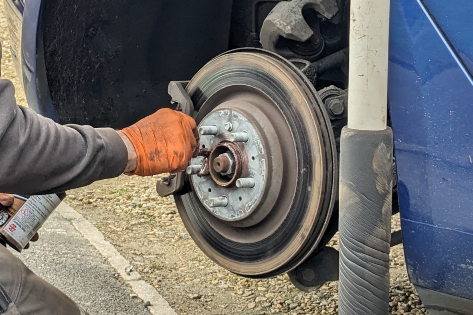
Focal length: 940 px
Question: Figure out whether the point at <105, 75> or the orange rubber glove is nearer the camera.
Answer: The orange rubber glove

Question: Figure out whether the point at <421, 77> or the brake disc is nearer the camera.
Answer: The point at <421, 77>

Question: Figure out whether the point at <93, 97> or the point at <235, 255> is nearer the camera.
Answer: The point at <235, 255>

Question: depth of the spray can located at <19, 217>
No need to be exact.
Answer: 128 cm

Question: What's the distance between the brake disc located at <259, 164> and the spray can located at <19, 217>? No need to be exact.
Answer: 34 cm

